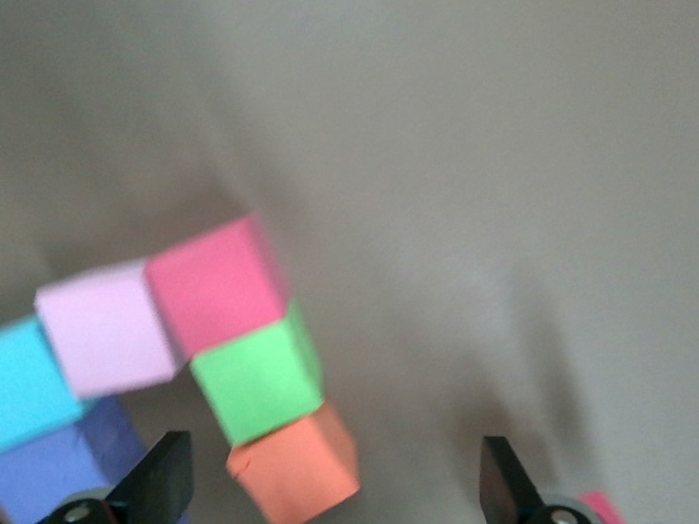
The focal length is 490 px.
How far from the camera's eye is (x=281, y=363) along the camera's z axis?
0.29 meters

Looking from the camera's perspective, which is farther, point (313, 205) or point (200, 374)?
point (313, 205)

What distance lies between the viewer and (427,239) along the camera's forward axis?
33.6cm

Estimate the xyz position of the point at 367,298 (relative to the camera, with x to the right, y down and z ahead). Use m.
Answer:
(0.013, 0.025, 0.341)

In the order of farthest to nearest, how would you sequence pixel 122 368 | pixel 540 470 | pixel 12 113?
pixel 540 470, pixel 12 113, pixel 122 368

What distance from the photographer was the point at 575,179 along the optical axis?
1.093 ft

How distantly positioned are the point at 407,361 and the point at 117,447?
20.1cm

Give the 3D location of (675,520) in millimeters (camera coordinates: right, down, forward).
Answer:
(271, 215, 388)

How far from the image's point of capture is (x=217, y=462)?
0.36 metres

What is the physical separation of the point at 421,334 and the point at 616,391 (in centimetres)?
16.1

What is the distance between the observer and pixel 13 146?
312 mm

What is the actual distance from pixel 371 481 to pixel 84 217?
0.901 ft

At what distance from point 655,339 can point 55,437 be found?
0.41 metres

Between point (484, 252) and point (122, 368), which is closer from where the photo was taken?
point (122, 368)

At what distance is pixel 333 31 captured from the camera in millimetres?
309

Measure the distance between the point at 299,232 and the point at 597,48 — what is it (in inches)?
9.08

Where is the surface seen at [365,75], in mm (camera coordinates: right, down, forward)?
(10, -119, 315)

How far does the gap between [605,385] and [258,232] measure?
0.28 m

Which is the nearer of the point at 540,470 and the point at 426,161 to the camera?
the point at 426,161

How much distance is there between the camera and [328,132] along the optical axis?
0.32 meters

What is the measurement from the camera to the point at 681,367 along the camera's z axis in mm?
363

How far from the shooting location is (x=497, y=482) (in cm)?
12.9

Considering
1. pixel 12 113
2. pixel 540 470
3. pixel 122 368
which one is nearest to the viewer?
pixel 122 368
